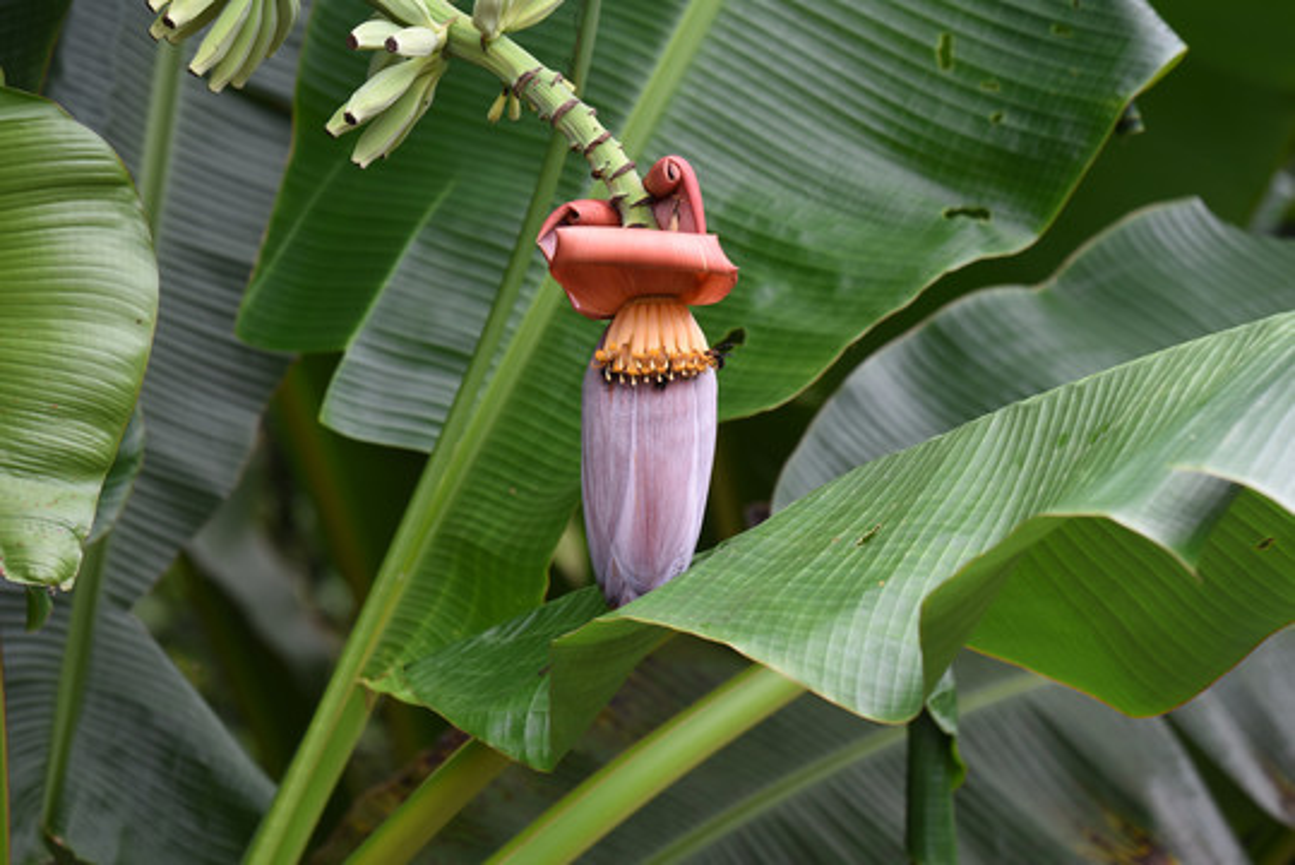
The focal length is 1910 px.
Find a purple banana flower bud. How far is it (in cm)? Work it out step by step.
Location: (645, 373)
Edges: (645, 589), (654, 166)
Size in the image = √((654 - 645)² + (589 - 166)²) = 423 px
Actual size ≈ 26.0 cm
Distance from the camera = focal length · actual size / size in the image = 1910 · 26.0 / 423 = 117.4 cm
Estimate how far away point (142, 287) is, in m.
1.239
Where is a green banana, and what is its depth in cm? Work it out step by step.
Location: (397, 118)
Edges: (356, 164), (443, 63)
Size in the image = √((443 - 356)² + (164 - 63)²) = 133 px
Actual size ≈ 8.3 cm
Distance from the camera = focal length · actual size / size in the image = 1910 · 8.3 / 133 = 119.2 cm
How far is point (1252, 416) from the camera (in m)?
1.022
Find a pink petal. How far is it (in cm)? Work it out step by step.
Location: (645, 479)
Edges: (628, 601), (657, 385)
Size in the image = √((657 - 628)² + (601 - 385)²) = 218 px
Actual size ≈ 13.6 cm
Distance from the camera = focal length · actual size / size in the image = 1910 · 13.6 / 218 = 119.2 cm
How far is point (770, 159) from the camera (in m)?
1.620
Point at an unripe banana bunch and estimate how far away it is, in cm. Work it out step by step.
Location: (392, 80)
Edges: (361, 166), (419, 3)
Size in the image = √((419 - 361)² + (166 - 3)²) = 173 px
Actual size ≈ 10.6 cm
Distance from the camera = focal length · actual size / size in the image = 1910 · 10.6 / 173 = 117.0 cm
